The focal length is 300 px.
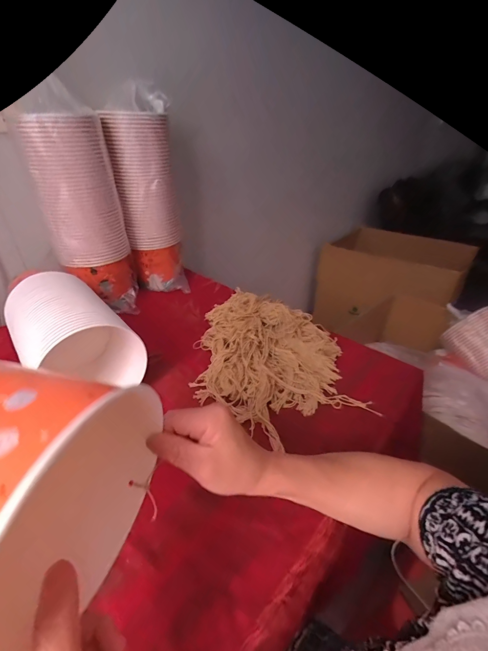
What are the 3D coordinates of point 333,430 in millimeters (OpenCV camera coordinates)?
(147, 172, 499)

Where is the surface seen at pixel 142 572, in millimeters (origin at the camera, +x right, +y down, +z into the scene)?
(-107, 261, 322)

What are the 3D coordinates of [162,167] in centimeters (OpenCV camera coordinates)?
(-19.6, -37.9, 73.3)

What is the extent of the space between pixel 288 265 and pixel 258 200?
0.413 metres

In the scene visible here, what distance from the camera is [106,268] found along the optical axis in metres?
0.731

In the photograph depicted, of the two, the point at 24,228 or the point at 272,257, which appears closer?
the point at 24,228

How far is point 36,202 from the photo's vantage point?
2.351ft

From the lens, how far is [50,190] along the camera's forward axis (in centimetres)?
62.0

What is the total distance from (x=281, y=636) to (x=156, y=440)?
1.190 ft

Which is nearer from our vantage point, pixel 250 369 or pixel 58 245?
pixel 250 369

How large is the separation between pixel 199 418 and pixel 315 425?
0.957 ft

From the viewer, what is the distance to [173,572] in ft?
1.045

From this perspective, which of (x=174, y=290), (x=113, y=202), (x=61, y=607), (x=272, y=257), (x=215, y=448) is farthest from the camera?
(x=272, y=257)

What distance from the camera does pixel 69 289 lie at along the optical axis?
55.1cm

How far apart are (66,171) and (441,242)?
168.7 cm

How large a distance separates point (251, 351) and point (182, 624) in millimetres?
377

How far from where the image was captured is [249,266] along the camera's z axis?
168.8cm

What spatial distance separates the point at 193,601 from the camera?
30.1cm

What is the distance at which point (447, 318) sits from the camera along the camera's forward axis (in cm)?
102.4

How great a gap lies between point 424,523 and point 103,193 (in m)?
0.774

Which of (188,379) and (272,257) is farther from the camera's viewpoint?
(272,257)

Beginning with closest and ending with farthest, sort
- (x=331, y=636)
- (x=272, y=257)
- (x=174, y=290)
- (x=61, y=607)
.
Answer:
1. (x=61, y=607)
2. (x=331, y=636)
3. (x=174, y=290)
4. (x=272, y=257)

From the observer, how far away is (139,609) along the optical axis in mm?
296
